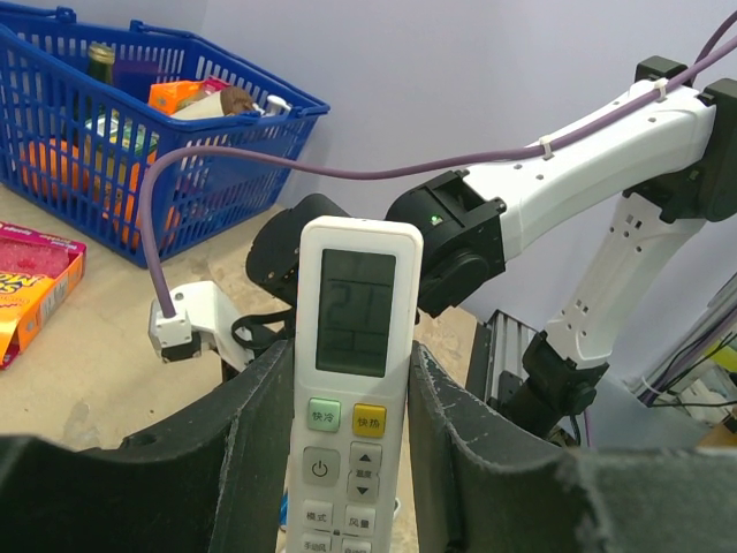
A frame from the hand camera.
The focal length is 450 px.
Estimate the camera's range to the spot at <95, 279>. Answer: I'd say 0.502 m.
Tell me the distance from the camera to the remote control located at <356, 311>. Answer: It's about 0.132 m away.
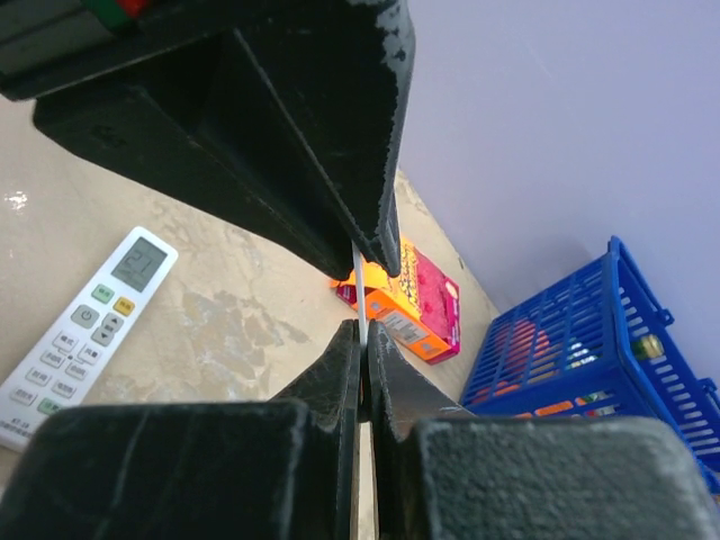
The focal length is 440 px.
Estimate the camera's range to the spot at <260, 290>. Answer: I'd say 0.381 m.
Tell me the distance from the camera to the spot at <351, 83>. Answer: It's about 0.062 m away.
